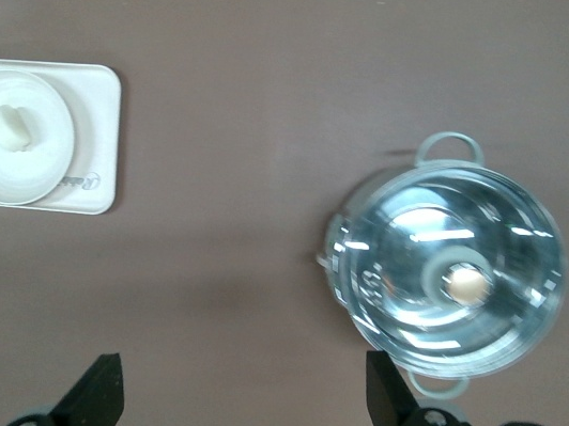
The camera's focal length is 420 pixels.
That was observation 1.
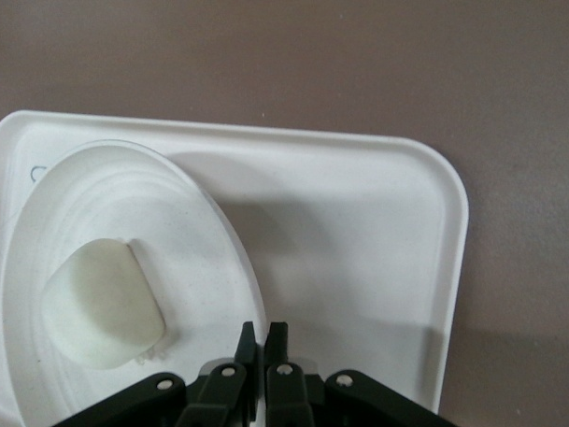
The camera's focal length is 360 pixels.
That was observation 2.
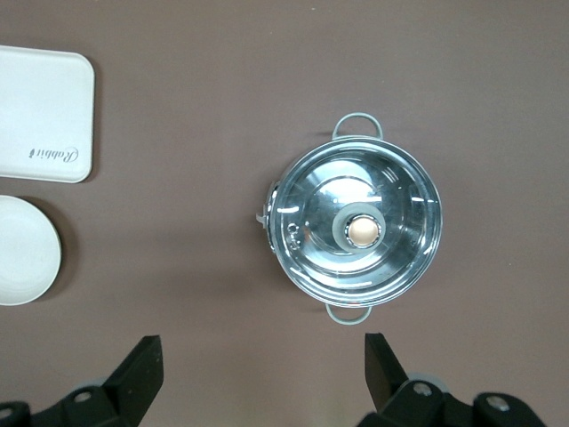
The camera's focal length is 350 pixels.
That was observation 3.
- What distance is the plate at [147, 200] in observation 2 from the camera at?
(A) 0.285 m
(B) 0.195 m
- (B) 0.195 m
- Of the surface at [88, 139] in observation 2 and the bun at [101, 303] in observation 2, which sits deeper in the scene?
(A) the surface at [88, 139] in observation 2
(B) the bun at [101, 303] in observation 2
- (A) the surface at [88, 139] in observation 2
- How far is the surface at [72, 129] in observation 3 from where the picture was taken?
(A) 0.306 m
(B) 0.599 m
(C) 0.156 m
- (B) 0.599 m
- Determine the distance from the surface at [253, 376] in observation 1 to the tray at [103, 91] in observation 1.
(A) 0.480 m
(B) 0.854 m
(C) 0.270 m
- (A) 0.480 m
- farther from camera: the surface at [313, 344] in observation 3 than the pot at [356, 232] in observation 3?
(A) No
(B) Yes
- (B) Yes
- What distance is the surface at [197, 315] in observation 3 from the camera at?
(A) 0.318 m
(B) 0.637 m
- (B) 0.637 m
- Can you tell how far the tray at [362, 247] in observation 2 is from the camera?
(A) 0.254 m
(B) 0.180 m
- (B) 0.180 m
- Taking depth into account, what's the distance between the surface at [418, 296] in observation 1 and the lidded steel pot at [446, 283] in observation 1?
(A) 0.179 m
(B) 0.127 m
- (B) 0.127 m
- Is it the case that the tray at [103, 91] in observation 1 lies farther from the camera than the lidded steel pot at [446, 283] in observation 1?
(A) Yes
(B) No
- (A) Yes
